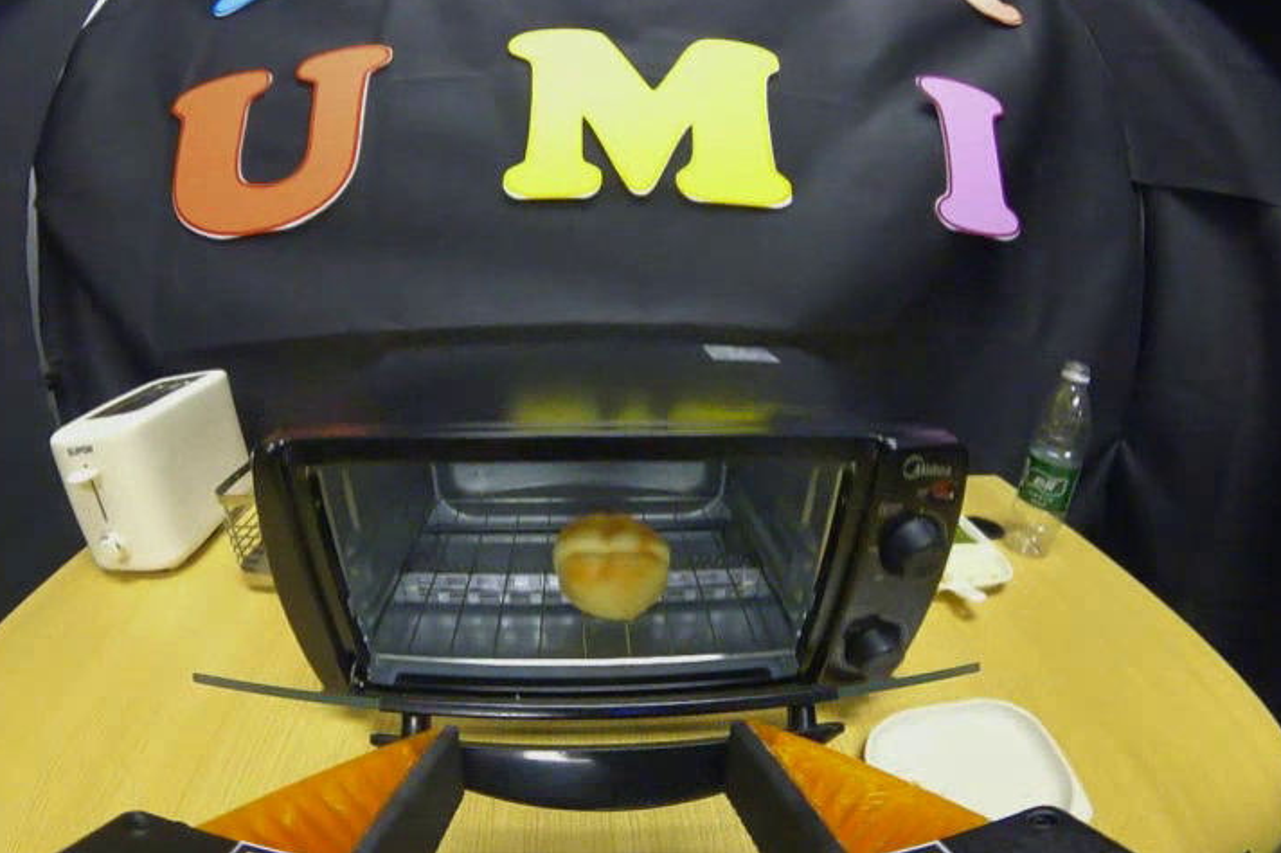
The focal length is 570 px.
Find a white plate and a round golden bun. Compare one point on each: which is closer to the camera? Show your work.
White plate: pixel (976, 751), depth ≈ 24.9 cm
Round golden bun: pixel (610, 564), depth ≈ 30.2 cm
Depths: 24.9 < 30.2
Closer: white plate
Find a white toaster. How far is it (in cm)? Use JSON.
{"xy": [146, 445], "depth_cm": 35.5}
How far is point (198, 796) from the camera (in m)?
0.21
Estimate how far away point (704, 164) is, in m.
0.54
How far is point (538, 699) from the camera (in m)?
0.28
